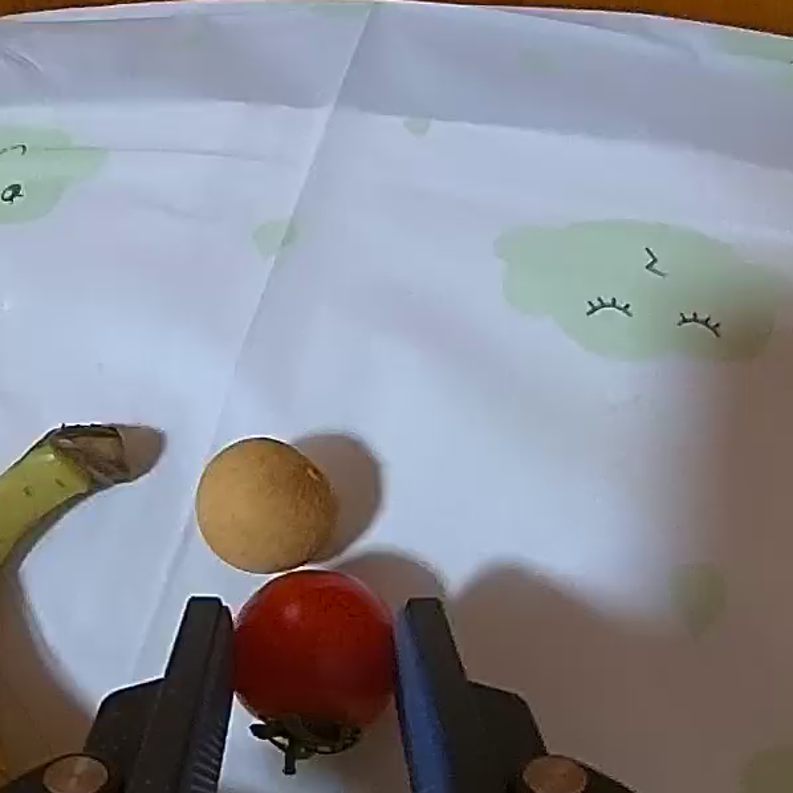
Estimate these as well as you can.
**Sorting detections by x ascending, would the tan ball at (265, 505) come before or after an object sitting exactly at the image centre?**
Before.

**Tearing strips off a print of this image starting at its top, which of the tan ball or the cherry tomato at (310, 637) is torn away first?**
The tan ball.

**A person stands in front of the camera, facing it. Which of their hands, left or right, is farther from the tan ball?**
Left.

